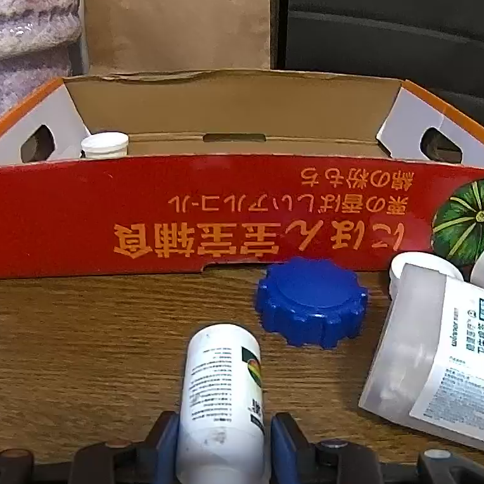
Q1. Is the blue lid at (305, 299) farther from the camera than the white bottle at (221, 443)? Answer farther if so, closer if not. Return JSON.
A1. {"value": "farther"}

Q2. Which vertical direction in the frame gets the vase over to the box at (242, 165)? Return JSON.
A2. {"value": "down"}

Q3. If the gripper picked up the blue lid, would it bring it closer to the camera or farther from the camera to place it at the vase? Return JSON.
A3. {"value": "farther"}

